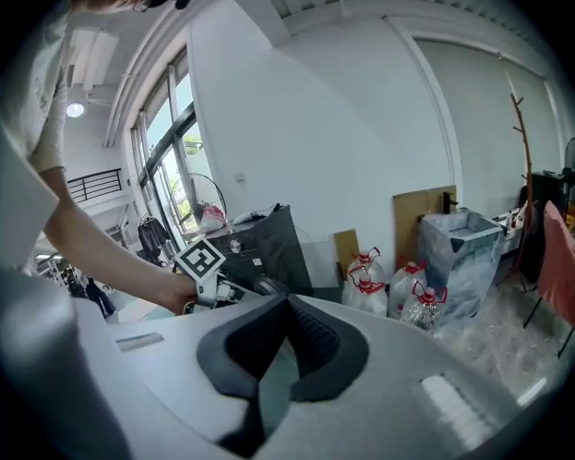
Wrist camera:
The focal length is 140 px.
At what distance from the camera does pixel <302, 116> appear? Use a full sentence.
The scene depth at pixel <302, 116> is 0.920 m.
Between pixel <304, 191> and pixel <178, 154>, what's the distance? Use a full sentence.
Taking depth into account, pixel <304, 191> and pixel <178, 154> are 2.213 m apart.
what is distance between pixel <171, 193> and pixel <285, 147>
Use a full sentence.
The 3D distance between pixel <171, 193> and pixel <285, 147> comes to 2.612 m.
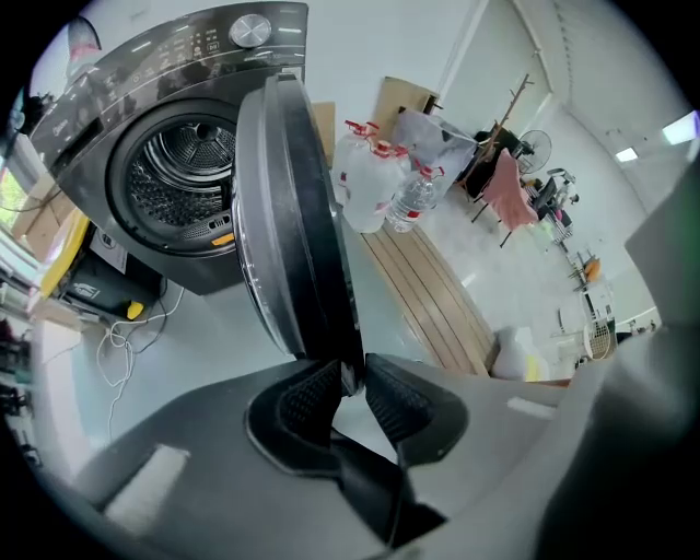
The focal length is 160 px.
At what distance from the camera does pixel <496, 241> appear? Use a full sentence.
The scene depth at pixel <496, 241> is 1.566 m.
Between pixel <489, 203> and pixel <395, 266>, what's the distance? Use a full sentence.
Taking depth into account, pixel <489, 203> and pixel <395, 266> are 1.411 m apart.
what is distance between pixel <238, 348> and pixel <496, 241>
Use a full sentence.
The 3D distance between pixel <238, 348> and pixel <496, 241> comes to 2.419 m.
